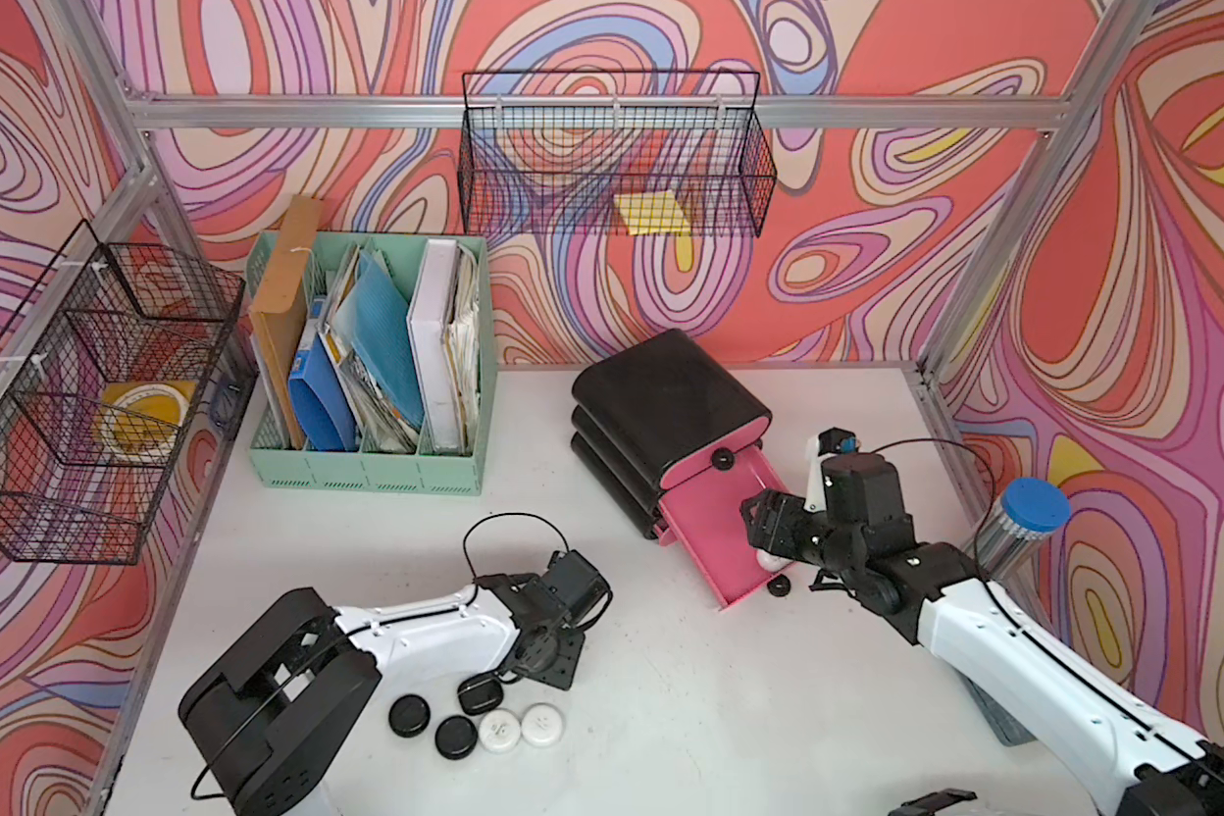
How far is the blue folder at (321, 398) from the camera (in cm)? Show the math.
Edge pixels: (305, 344), (337, 452)
Real size ~ 16.0 cm
Size in the image = sqrt((337 - 305)**2 + (452 - 344)**2) = 113 px
Focal length ~ 720 px
Distance = focal length * real size / size in the image = 720 * 16.0 / 113 = 101.9 cm
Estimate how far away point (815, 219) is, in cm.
105.3
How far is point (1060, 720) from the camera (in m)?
0.474
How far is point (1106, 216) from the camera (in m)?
0.853
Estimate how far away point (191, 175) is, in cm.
97.9
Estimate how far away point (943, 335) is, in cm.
119.5
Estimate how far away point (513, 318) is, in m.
1.196
